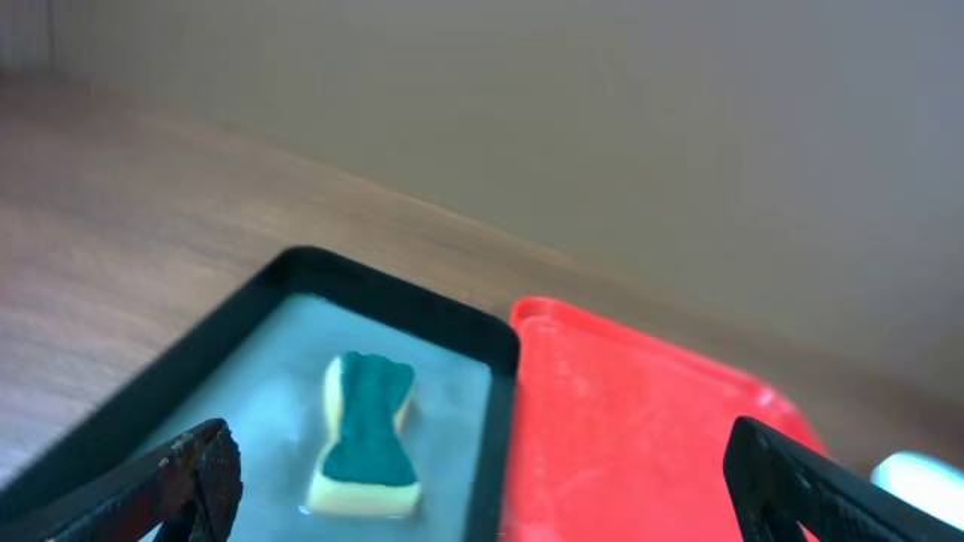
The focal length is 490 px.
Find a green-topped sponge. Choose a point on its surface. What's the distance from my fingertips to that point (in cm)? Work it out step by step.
Where the fingertips would meet: pixel (478, 444), depth ≈ 9.5 cm
Green-topped sponge: pixel (366, 484), depth ≈ 23.9 cm
Ahead = object depth − fingertip depth = 23.9 − 9.5 = 14.4 cm
Right of the fingertips ≈ -5.6 cm
Down from the fingertips ≈ 7.1 cm
Total distance = √(ahead² + right² + down²) = √(14.4² + (-5.6)² + 7.1²) = 17.0 cm
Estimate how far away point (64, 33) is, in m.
0.57
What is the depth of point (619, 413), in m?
0.40
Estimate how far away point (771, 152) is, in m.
0.56
